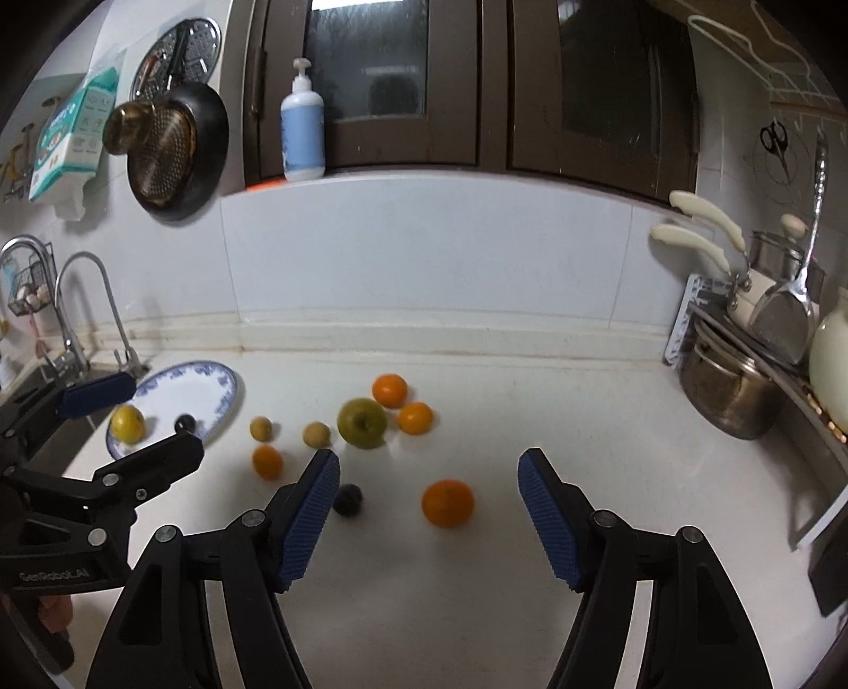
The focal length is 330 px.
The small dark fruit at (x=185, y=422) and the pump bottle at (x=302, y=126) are 391 millimetres apart.
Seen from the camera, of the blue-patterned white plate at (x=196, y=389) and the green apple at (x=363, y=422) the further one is the blue-patterned white plate.
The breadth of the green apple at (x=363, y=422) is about 48 millimetres.
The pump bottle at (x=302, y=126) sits 316 millimetres from the camera.
